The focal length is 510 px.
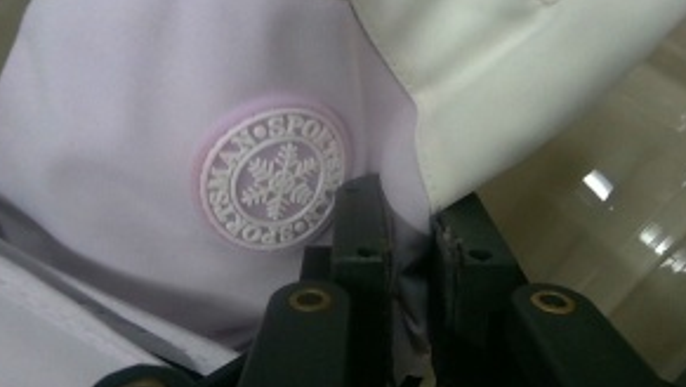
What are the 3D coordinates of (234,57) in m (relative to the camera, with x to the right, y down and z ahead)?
(-0.015, -0.018, 0.070)

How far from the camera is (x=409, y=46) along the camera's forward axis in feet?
0.255

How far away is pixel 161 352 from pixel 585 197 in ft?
0.454

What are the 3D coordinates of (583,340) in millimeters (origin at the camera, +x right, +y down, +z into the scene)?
(29, 18, 60)

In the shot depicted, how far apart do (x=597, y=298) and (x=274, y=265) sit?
0.113 m

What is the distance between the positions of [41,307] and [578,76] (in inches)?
3.44

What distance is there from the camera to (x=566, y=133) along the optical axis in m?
0.171

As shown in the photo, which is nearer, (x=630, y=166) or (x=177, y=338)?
(x=177, y=338)

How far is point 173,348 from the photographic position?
0.250 feet

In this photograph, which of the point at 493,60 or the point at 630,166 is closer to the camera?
the point at 493,60

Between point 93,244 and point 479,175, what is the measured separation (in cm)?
6.2

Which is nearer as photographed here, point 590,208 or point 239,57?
point 239,57

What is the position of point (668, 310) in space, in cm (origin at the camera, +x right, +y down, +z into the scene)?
(9.5, 3.4, 14.8)

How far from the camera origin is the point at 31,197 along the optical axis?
0.252 feet

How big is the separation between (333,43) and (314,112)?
1.0cm

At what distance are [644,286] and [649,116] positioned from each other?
0.056 meters

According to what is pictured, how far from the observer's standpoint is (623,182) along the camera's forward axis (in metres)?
0.162

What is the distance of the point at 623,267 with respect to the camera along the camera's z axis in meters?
0.154

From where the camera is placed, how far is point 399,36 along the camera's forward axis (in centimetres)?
7.7

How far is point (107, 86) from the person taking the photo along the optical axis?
0.069m

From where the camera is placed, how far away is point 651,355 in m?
0.145
